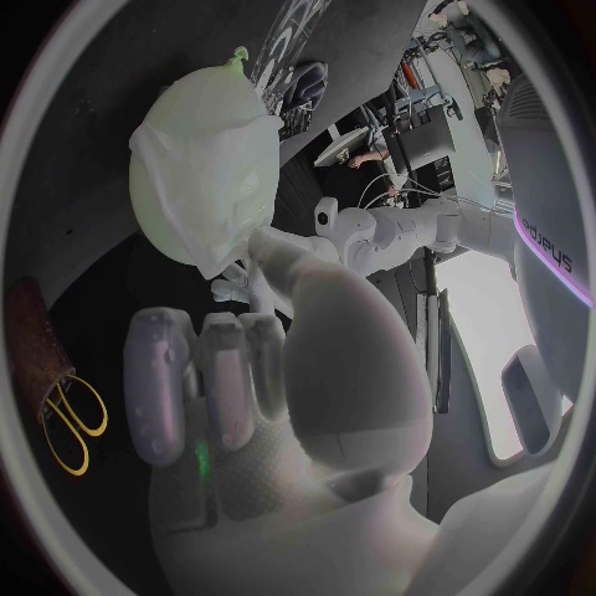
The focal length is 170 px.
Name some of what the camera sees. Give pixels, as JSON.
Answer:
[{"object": "balloon", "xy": [211, 106]}]

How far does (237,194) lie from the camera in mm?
125

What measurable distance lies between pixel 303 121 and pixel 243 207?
0.298 metres

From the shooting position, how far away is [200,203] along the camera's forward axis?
10.8 centimetres

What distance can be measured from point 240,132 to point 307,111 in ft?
0.945

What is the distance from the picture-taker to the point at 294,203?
1664mm

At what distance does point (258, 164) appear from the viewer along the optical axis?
0.411 ft

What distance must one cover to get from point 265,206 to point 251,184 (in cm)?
3.3

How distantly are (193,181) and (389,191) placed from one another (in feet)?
7.259

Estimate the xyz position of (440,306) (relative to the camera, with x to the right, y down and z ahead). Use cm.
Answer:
(57.6, 2.7, 50.7)

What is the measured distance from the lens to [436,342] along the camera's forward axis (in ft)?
1.548

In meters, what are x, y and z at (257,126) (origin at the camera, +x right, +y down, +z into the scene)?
(-0.028, -0.108, 0.103)

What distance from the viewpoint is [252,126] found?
0.099m

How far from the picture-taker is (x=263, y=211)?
16.5 centimetres

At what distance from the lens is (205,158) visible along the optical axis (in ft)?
0.291
